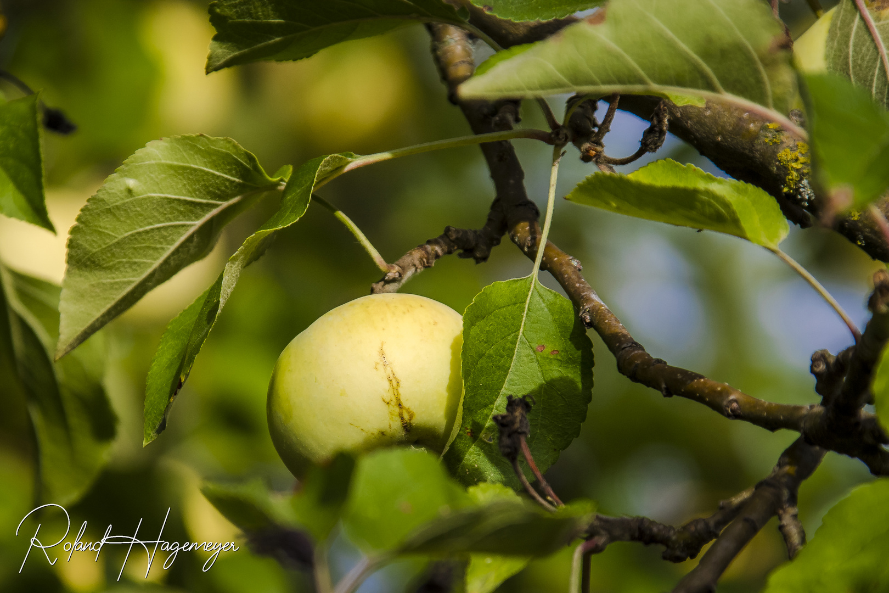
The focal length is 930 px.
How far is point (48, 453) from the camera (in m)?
0.354
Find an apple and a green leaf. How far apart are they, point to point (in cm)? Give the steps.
Apple: at (368, 380), depth ≈ 24.4 cm
Green leaf: at (216, 297), depth ≈ 22.9 cm
Offset across the image ≈ 4.3 cm
Depth offset = 24.4 - 22.9 = 1.5 cm
Total distance = sqrt(offset across the image^2 + depth offset^2) = sqrt(4.3^2 + 1.5^2) = 4.6 cm
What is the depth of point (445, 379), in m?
0.252
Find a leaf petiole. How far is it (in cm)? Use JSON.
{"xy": [439, 146], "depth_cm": 26.0}
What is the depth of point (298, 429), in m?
0.246
